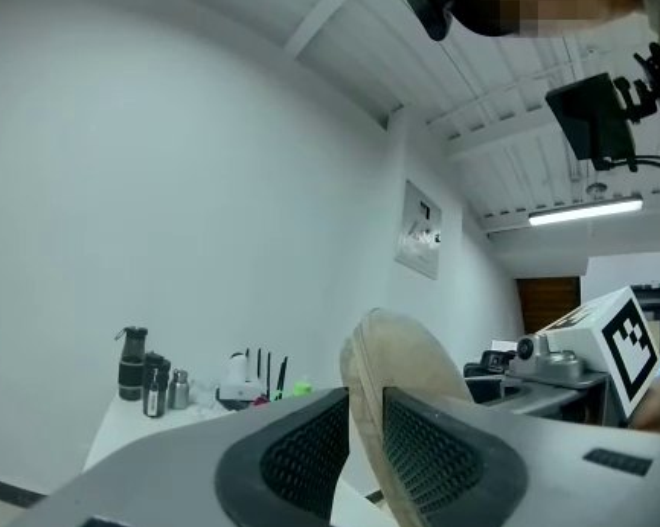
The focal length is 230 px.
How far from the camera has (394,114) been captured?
1.765m

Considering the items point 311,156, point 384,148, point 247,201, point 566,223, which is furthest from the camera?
point 566,223

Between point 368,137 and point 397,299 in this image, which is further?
point 368,137

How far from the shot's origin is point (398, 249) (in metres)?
1.381

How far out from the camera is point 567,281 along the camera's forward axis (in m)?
3.303

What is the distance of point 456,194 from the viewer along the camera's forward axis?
1.937 meters

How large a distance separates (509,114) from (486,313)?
2.616 meters

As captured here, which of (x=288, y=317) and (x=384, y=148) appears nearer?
(x=288, y=317)

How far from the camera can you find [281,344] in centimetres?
112.6

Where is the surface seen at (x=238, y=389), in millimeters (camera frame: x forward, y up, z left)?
(805, -473, 362)

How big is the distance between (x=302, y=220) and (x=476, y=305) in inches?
102.95

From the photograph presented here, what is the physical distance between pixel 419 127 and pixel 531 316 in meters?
4.877

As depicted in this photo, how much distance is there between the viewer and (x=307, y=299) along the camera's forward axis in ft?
4.055

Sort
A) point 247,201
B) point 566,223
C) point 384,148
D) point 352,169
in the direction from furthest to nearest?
point 566,223, point 384,148, point 352,169, point 247,201

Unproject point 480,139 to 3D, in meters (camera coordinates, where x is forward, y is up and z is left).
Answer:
(1.662, 1.134, -1.290)

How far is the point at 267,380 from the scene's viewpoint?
101.8 centimetres

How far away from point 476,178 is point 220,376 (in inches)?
117.19

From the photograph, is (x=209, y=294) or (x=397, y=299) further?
(x=397, y=299)

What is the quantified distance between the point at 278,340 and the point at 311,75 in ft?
5.583

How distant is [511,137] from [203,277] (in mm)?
2362

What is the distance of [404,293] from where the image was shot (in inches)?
54.24

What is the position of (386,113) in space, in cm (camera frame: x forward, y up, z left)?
(181.0, 132.7, -45.5)

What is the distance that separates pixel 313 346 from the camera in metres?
1.222
